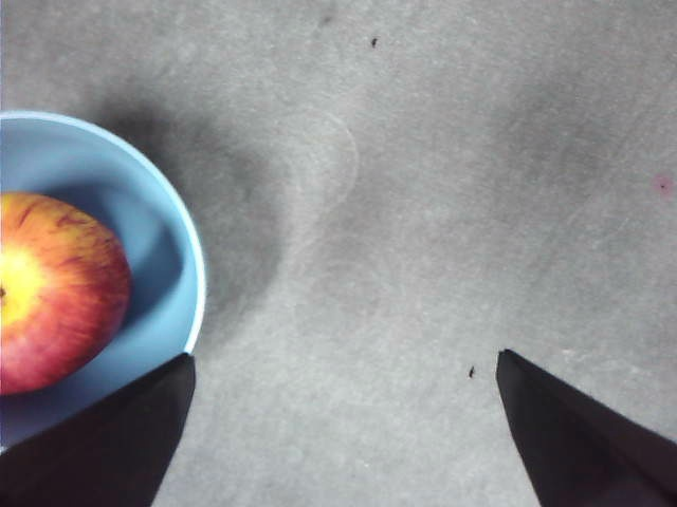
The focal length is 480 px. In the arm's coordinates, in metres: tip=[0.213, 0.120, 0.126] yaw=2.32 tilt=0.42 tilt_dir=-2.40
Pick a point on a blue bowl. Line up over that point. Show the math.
Blue bowl: at (61, 157)
Where the gripper would land: (345, 323)
Gap right in the image ≈ -0.119 m
Gap up in the image ≈ 0.071 m
Image right, in the arm's axes = (cos(yaw), sin(yaw)) = (cos(2.32), sin(2.32)) = (-0.681, 0.732)
Image up, in the arm's axes = (-sin(yaw), cos(yaw)) = (-0.732, -0.681)
Move = gap right · image right + gap up · image up = -0.119 · (-0.681, 0.732) + 0.071 · (-0.732, -0.681) = (0.029, -0.135) m
Goal = tip + move = (0.213, 0.120) + (0.029, -0.135) = (0.242, -0.015) m
Length of the move = √(0.029² + (-0.135)²) = 0.138 m
Lined up before the move (within 0.02 m)? 0.138 ≥ 0.02, so no
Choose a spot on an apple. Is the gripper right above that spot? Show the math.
Apple: at (65, 268)
Where the gripper would land: (345, 323)
Gap right in the image ≈ -0.095 m
Gap up in the image ≈ 0.024 m
Image right, in the arm's axes = (cos(yaw), sin(yaw)) = (cos(2.32), sin(2.32)) = (-0.681, 0.732)
Image up, in the arm's axes = (-sin(yaw), cos(yaw)) = (-0.732, -0.681)
Move = gap right · image right + gap up · image up = -0.095 · (-0.681, 0.732) + 0.024 · (-0.732, -0.681) = (0.047, -0.086) m
Goal = tip + move = (0.213, 0.120) + (0.047, -0.086) = (0.260, 0.034) m
Length of the move = √(0.047² + (-0.086)²) = 0.098 m
Lined up (within 0.02 m)? 0.098 ≥ 0.02, so no
